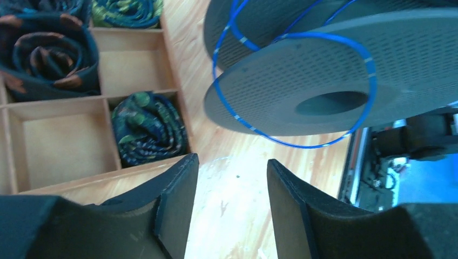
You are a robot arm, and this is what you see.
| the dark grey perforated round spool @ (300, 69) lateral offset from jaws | right: 3.6 cm |
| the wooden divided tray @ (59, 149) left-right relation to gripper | left |
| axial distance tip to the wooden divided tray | 6.8 cm |
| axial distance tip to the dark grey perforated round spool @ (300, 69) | 2.4 cm |
